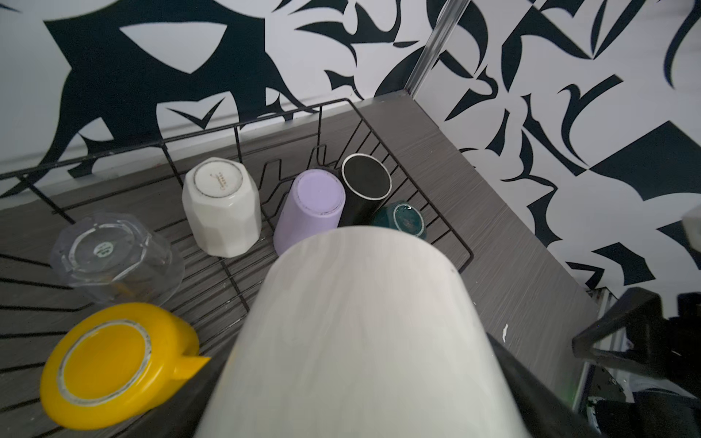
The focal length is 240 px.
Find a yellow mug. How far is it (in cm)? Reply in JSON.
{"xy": [106, 364], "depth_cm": 17.3}
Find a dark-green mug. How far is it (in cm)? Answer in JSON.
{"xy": [406, 219], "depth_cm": 32.0}
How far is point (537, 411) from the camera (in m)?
0.061
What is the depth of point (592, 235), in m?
0.611
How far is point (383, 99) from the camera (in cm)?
70.8
